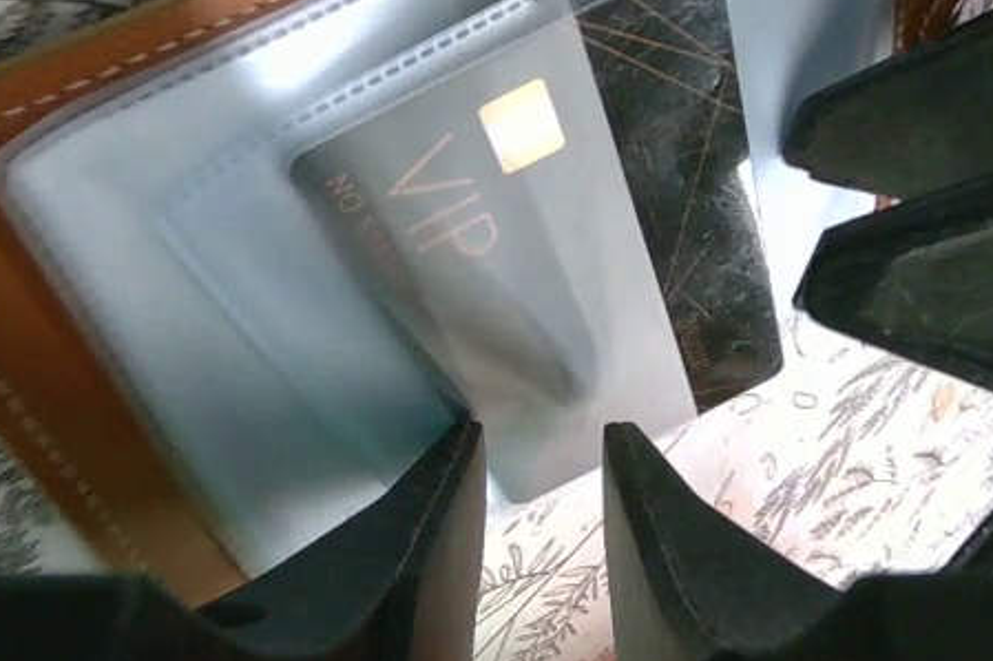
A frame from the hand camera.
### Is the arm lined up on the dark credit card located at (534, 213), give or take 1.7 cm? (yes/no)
No.

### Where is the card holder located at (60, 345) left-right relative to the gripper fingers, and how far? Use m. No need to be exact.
Left: 0.05 m.

